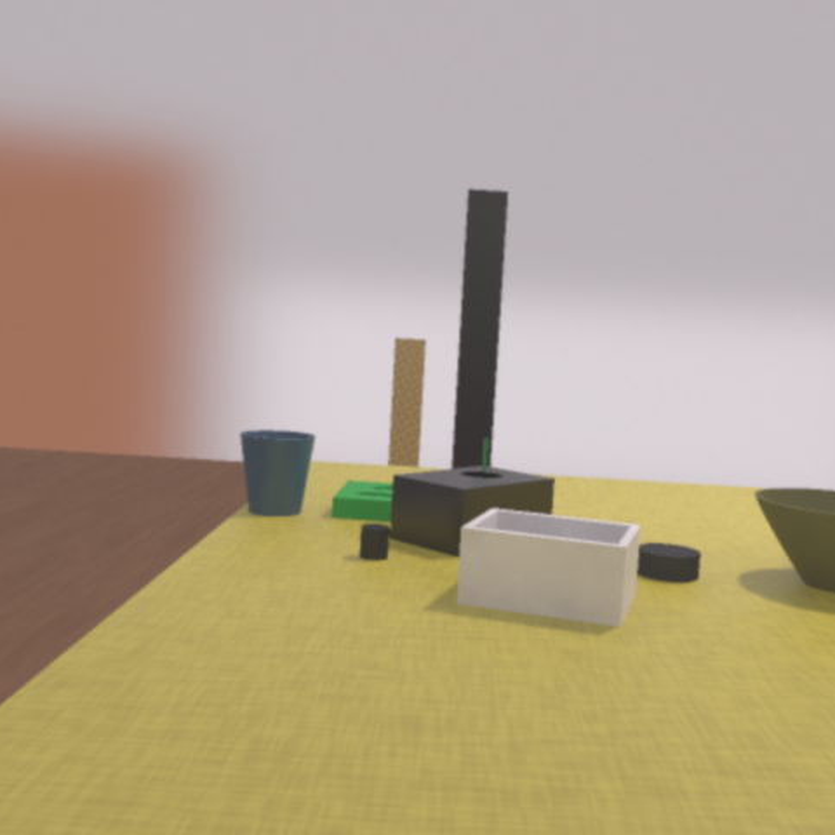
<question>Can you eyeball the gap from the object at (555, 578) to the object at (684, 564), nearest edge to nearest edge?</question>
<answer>64 mm</answer>
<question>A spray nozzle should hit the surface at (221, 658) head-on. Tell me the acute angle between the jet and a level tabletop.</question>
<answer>90 deg</answer>
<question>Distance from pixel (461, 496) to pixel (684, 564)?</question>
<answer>207 mm</answer>
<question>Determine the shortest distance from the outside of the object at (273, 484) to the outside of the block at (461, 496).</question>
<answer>128 mm</answer>
